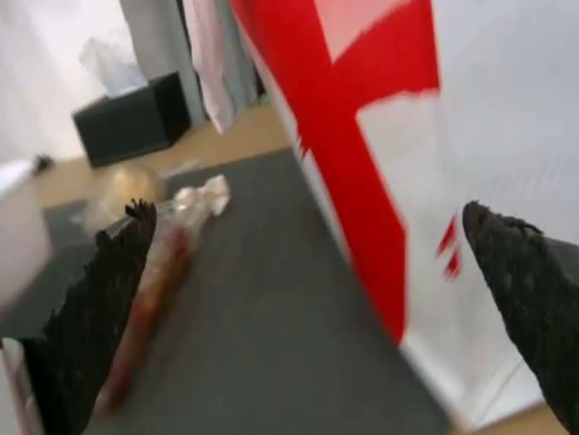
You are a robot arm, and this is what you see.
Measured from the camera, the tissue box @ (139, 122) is 0.768 m away.
